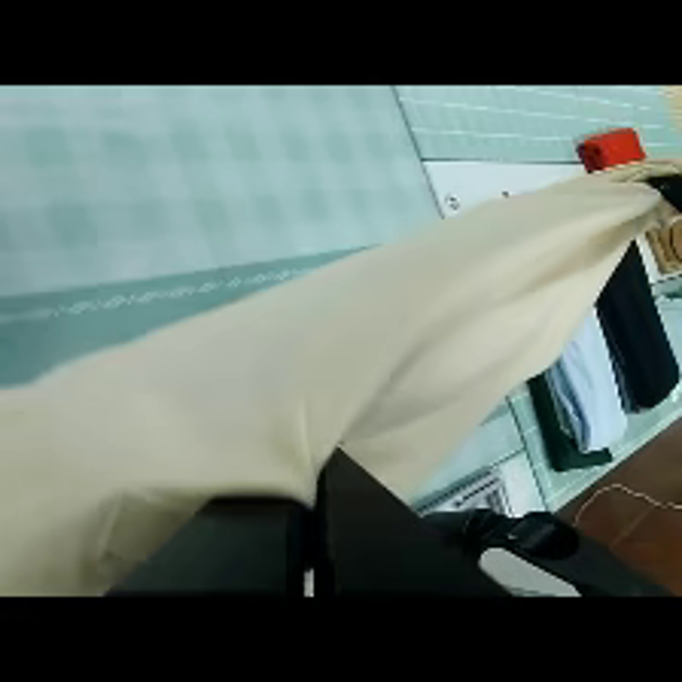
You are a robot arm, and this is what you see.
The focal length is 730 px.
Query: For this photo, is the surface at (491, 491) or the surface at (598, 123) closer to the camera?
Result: the surface at (491, 491)
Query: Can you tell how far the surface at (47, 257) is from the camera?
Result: approximately 0.623 metres
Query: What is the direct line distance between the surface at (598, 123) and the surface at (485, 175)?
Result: approximately 0.490 metres
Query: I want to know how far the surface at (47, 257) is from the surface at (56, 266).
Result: approximately 0.010 metres
